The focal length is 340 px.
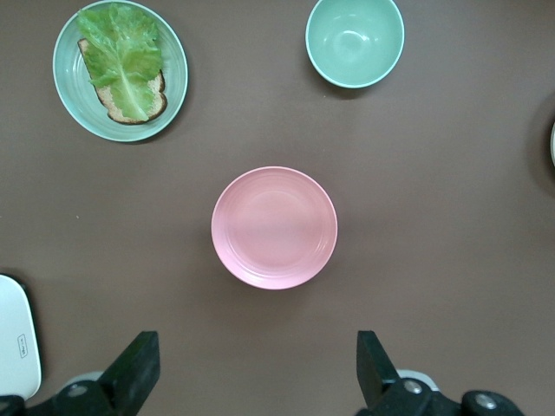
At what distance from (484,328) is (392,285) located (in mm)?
182

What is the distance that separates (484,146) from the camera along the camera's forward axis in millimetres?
528

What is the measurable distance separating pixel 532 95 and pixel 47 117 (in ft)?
2.494

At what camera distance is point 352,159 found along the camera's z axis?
1.752 feet

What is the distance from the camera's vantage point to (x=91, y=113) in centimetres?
51.4

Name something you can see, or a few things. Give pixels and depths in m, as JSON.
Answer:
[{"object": "pink plate", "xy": [274, 227], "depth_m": 0.551}]

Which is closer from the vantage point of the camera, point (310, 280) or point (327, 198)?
point (327, 198)

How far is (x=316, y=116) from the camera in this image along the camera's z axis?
52.4 centimetres

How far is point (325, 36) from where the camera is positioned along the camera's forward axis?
1.620 ft

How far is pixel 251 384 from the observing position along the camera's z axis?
598 millimetres

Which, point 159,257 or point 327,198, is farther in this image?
point 159,257

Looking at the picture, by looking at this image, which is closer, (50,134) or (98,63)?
(98,63)

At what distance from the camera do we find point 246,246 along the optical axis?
1.823ft

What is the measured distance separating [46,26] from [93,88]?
116 millimetres

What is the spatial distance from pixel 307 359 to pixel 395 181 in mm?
341

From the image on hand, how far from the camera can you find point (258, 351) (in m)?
0.588

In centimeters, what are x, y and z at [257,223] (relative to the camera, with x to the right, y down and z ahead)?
(-3.6, 1.9, 55.0)

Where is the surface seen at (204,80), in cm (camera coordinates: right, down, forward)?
(-11.7, -20.3, 51.7)
